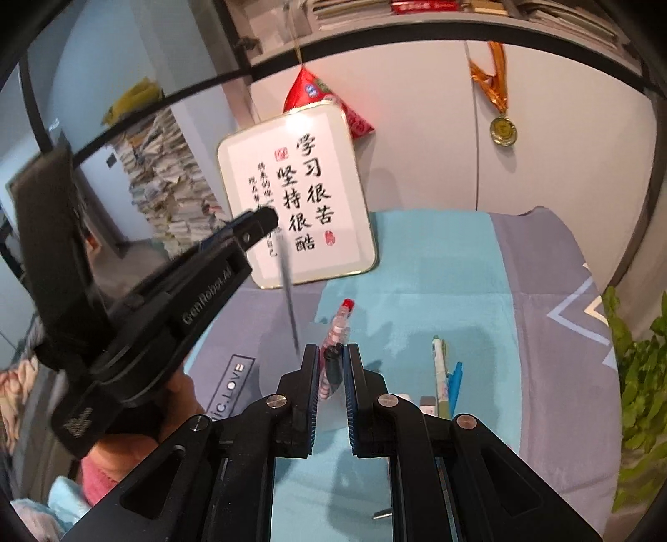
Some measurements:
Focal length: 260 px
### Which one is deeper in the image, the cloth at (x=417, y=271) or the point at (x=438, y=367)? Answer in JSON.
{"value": "cloth"}

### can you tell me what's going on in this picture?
black grippers, one of them hand-held, are working over a table with a blue and grey cloth, with a few pens on it and a framed chinese calligraphy sign standing at the back.

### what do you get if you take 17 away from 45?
it's 28

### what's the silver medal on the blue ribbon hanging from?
the medal is actually gold-coloured and its ribbon is orange, and it hangs against the white cabinet doors.

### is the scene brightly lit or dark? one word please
bright

